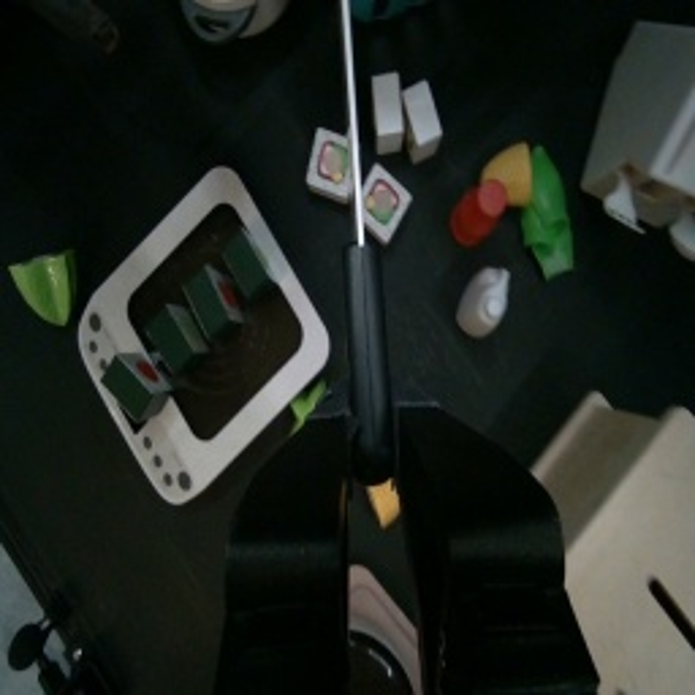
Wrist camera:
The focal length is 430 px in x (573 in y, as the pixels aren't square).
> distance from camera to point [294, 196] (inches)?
14.9 inches.
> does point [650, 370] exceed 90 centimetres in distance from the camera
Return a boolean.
False
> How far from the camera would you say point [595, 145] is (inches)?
14.1 inches.
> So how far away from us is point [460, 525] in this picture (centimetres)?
7.3 centimetres.
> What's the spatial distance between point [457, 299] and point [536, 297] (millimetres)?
69 millimetres.
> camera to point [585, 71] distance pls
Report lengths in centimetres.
37.2 centimetres.
